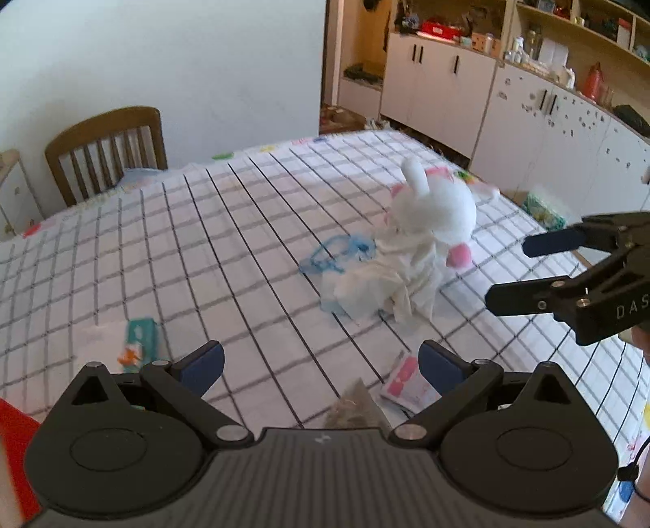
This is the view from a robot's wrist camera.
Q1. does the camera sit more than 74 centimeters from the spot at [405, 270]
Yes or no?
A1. no

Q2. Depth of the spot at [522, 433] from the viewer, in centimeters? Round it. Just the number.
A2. 5

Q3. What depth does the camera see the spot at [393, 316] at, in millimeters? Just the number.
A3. 281

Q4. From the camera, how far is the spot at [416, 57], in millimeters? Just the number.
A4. 1825

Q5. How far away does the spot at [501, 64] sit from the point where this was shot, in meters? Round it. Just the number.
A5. 1.34

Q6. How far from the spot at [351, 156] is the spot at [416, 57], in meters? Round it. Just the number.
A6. 2.06

